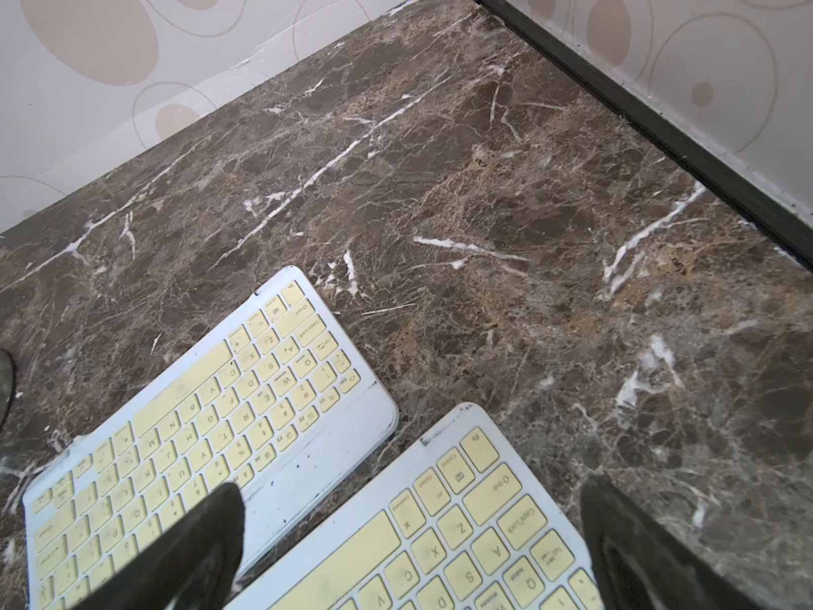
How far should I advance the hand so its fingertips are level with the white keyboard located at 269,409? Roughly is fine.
4 in
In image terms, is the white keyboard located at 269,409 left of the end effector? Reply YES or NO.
YES
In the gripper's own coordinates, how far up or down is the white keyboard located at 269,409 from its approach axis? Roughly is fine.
down by 3 in
